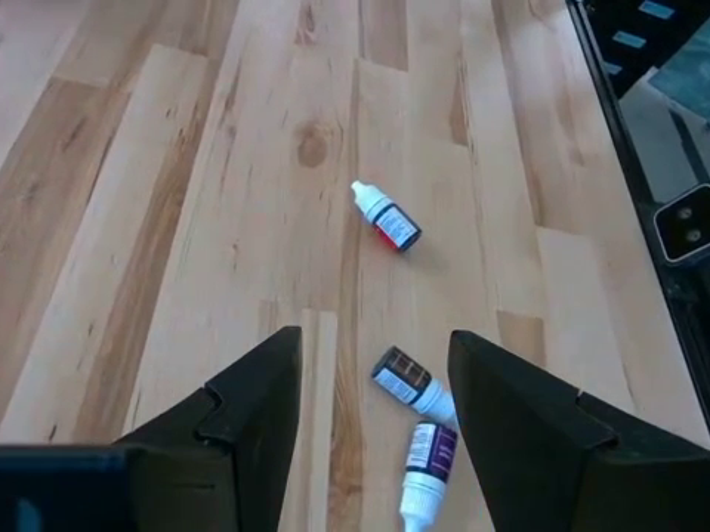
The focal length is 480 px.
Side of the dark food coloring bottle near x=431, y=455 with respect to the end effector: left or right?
To center on the dark food coloring bottle near x=431, y=455, the arm must translate right.
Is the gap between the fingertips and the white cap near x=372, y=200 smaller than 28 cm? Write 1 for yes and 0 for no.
1
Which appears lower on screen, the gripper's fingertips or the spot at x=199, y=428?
The spot at x=199, y=428 is lower in the photo.
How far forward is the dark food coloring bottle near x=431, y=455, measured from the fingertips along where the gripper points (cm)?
Along where the gripper points, the separation between its tips and the dark food coloring bottle near x=431, y=455 is 7.5 cm.
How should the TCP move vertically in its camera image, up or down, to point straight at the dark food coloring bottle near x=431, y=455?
For pointing at the dark food coloring bottle near x=431, y=455, the required shift in the wrist image is down.
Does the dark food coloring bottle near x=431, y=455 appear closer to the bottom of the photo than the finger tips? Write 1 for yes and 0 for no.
1.
